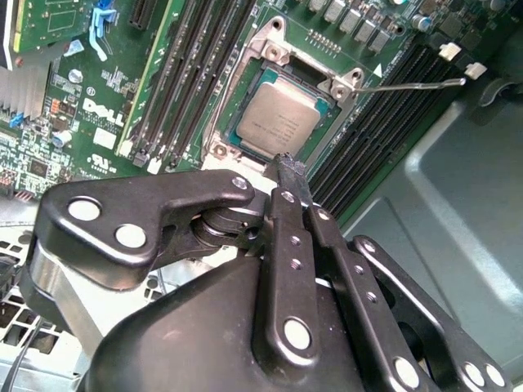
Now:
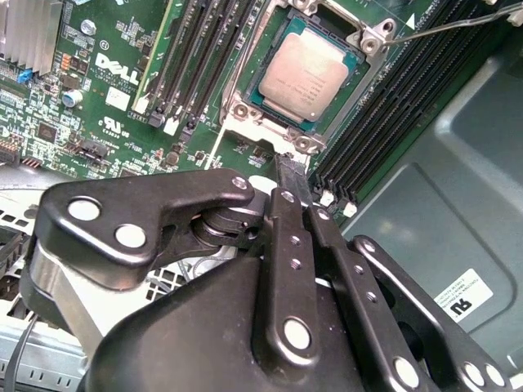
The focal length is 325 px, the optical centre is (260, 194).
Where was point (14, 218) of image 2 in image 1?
[8, 244]
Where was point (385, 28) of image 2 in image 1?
[354, 76]
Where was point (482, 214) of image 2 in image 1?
[438, 256]
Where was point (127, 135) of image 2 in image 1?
[115, 170]
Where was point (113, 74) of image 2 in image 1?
[99, 117]
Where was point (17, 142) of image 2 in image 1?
[10, 177]
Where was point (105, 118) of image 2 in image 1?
[93, 156]
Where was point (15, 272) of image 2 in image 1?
[9, 298]
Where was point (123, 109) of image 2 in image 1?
[110, 147]
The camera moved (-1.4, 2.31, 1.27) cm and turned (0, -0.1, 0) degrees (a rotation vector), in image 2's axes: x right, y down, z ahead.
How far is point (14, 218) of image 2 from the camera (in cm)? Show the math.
Same point in image 1: (8, 244)
Lens distortion: small
With the camera's turn undone = (8, 244) rotated by (0, 0.1, 0) degrees = (9, 244)
Disparity in y = 244 − 218 = 26 px
Pixels from centre = 244 − 194 = 50 px
Depth = (focal length × move down − pixels from centre × move ahead) / disparity = (325 × 2.31 − 50 × 1.27) / 26 = (750.75 − 63.5) / 26 = 687.25 / 26 = 26.4 cm
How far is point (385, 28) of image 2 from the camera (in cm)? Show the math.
Same point in image 1: (354, 76)
Lens distortion: small
With the camera's turn undone = (354, 76) rotated by (0, 0.1, 0) degrees = (355, 76)
Disparity in y = 76 − 28 = 48 px
Pixels from centre = 76 − 194 = -118 px
Depth = (focal length × move down − pixels from centre × move ahead) / disparity = (325 × 2.31 − (-118) × 1.27) / 48 = (750.75 − (-149.86)) / 48 = 900.61 / 48 = 18.8 cm
